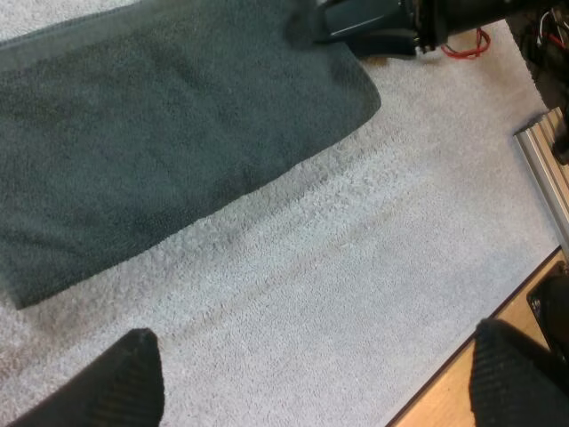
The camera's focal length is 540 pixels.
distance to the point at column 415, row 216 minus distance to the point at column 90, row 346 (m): 0.156
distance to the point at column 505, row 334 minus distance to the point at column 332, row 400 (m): -0.276
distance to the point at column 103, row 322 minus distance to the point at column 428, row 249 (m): -0.152
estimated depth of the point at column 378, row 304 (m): 0.404
